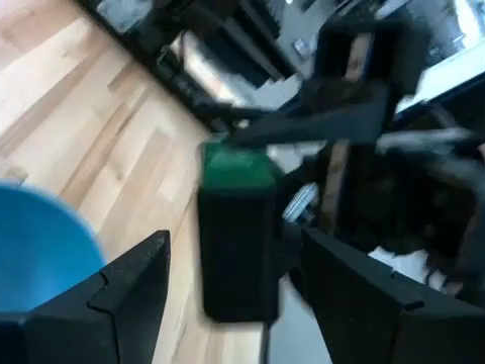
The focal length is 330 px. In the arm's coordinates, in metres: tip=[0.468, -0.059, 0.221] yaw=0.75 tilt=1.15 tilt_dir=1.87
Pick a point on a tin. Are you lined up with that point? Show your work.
Tin: pixel (236, 233)
Going straight down, the gripper lands at: (236, 242)
Gap right in the image ≈ 0.001 m
Gap up in the image ≈ 0.004 m
Image right, in the arm's axes = (cos(yaw), sin(yaw)) = (cos(0.75), sin(0.75)) = (0.732, 0.682)
Image up, in the arm's axes = (-sin(yaw), cos(yaw)) = (-0.682, 0.732)
Move = gap right · image right + gap up · image up = 0.001 · (0.732, 0.682) + 0.004 · (-0.682, 0.732) = (-0.002, 0.004) m
Goal = tip + move = (0.468, -0.059) + (-0.002, 0.004) = (0.466, -0.055) m
Distance to move = √((-0.002)² + 0.004²) = 0.004 m
Lined up (within 0.02 m)? 0.004 < 0.02, so yes
